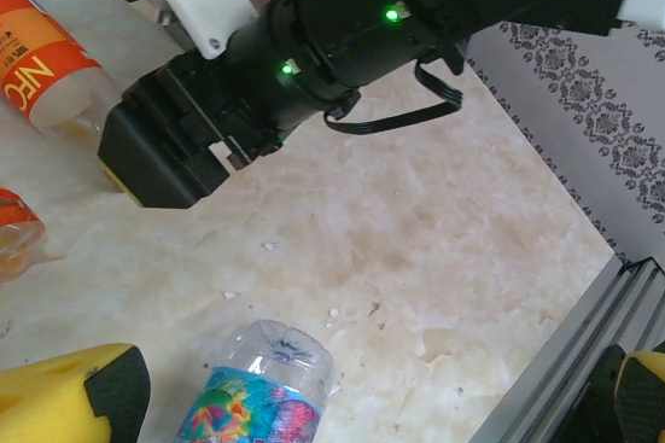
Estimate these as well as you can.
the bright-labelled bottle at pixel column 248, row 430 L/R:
left
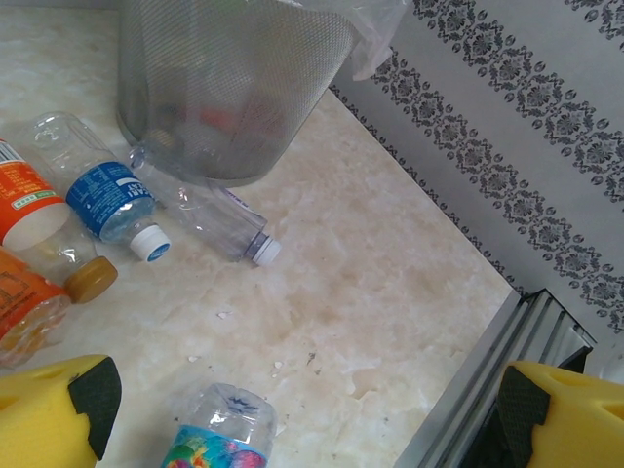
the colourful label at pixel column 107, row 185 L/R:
left
